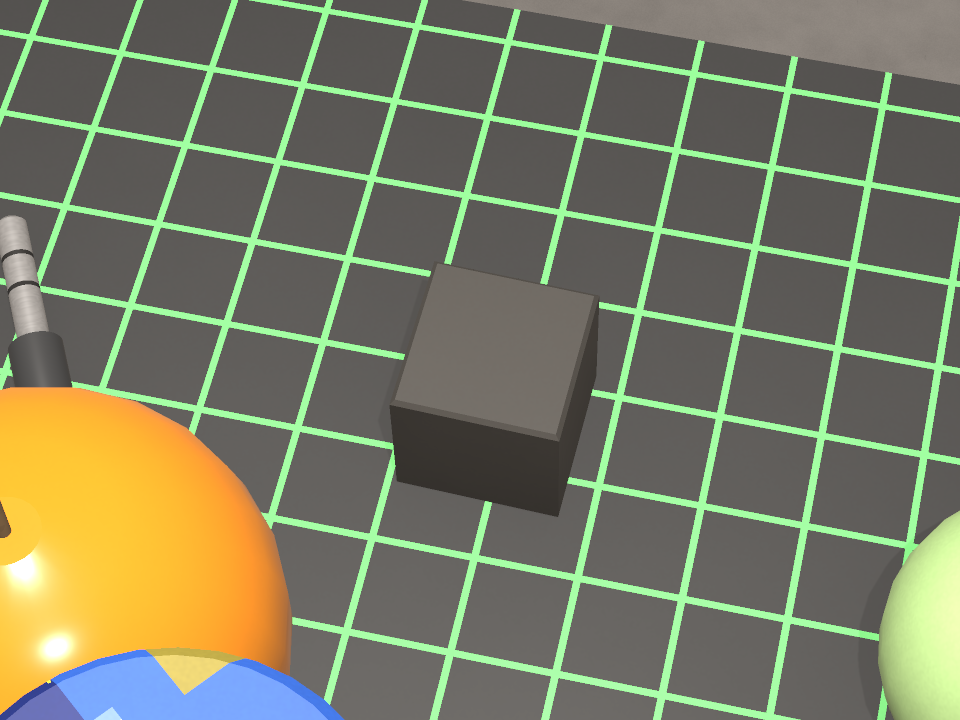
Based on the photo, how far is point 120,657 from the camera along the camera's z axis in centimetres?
35.2

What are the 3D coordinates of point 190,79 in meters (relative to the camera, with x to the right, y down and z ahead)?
(-0.060, -0.059, 0.557)

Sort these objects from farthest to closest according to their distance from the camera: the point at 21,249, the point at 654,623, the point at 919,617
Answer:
the point at 21,249 > the point at 654,623 > the point at 919,617

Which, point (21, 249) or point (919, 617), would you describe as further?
point (21, 249)

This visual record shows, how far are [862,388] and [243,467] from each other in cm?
12.1

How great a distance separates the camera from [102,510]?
421 millimetres

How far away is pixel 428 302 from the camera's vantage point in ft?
1.612

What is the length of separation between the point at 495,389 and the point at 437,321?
0.018m

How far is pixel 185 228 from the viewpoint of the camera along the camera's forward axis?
538 mm

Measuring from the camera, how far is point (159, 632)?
418 millimetres

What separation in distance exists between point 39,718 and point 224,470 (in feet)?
0.345

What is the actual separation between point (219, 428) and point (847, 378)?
122 mm

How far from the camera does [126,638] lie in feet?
1.361

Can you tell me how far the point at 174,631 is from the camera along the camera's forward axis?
0.419 m

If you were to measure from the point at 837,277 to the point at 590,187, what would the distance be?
5.3cm

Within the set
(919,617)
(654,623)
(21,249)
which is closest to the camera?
(919,617)

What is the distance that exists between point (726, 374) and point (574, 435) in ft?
0.121

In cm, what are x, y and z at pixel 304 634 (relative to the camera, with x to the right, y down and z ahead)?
(-3.2, 5.1, 49.3)

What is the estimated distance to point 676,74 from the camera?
0.555 meters

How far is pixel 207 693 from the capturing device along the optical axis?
0.348 meters

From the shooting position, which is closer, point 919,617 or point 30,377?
point 919,617

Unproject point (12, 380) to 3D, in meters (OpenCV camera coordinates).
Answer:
(-0.091, 0.004, 0.521)

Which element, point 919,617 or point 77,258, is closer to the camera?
point 919,617
